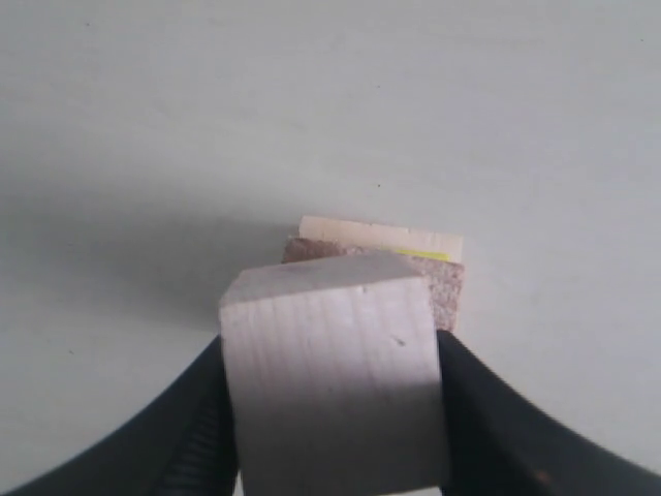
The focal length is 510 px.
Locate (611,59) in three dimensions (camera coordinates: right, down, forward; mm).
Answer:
(182, -109, 330)

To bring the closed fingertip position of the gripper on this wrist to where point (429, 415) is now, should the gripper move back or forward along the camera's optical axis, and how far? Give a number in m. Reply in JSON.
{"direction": "back", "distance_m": 0.025}

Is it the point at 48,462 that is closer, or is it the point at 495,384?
the point at 495,384

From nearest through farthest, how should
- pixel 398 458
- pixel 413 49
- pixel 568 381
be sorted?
pixel 398 458 < pixel 568 381 < pixel 413 49

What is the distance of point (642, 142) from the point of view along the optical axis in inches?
12.77

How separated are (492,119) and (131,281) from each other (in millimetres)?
263

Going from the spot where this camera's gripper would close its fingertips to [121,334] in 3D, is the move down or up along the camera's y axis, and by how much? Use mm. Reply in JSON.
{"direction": "down", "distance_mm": 37}

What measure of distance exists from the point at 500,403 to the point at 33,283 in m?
0.356

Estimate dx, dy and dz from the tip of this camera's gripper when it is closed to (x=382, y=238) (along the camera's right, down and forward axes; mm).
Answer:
(26, -29, 133)

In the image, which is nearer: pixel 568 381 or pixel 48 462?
pixel 568 381

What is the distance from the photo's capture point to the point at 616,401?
31.4 cm

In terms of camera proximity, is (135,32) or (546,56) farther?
(135,32)

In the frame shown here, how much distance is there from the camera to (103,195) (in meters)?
0.354

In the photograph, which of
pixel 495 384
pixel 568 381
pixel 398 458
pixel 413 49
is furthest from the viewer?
pixel 413 49

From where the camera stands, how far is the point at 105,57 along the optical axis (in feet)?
1.186

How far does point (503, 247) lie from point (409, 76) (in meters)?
0.128

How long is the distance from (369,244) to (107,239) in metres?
0.198

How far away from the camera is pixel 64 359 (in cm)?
34.8

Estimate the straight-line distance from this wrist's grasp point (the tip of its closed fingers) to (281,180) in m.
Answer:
0.235

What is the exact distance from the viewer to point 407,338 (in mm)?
95

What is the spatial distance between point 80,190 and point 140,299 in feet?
0.287

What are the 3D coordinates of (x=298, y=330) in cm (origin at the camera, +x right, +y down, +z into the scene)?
(-0.5, 1.9, 9.4)

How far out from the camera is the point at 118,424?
341mm

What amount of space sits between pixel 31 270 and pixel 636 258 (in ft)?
1.305

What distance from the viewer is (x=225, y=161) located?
34.7 centimetres

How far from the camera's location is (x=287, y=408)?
3.25 inches

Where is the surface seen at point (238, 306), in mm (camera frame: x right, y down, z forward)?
(-16, 14, 93)
